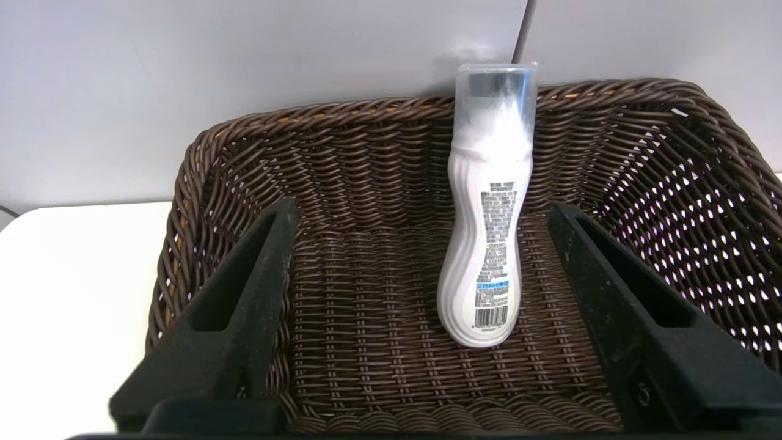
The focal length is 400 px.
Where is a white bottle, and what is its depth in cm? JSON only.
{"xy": [490, 162], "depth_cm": 19.5}
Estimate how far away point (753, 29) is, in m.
0.204
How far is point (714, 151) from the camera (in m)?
0.214
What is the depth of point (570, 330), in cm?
25.9
